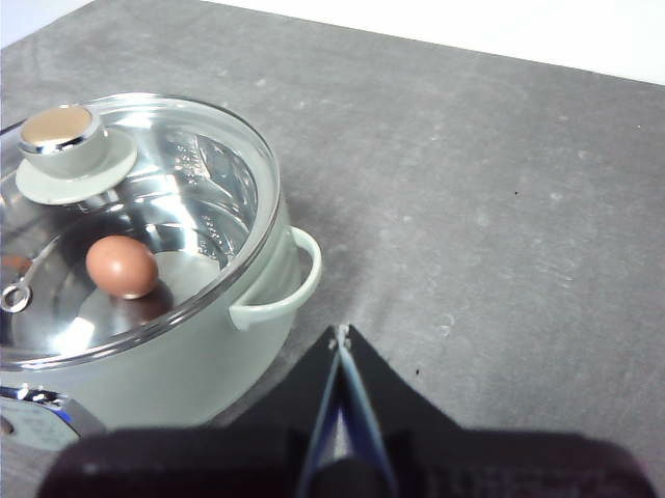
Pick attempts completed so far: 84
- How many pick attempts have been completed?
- 84 pick attempts have been completed so far.
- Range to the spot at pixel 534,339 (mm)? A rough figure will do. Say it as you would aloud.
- Three hundred eighty-four millimetres.
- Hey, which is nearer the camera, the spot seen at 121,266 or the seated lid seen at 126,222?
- The spot seen at 121,266.
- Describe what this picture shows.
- A pale pot with a clear lid and a brown egg visible inside sits on a grey surface, with dark gripper jaws at the bottom edge.
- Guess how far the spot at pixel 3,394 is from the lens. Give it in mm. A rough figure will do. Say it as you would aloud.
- Two hundred forty-six millimetres.
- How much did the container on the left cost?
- The photo doesn't show a price, so I can't tell what it cost.
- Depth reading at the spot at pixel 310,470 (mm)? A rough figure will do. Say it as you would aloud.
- Eighty millimetres.
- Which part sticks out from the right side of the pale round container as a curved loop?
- A side handle
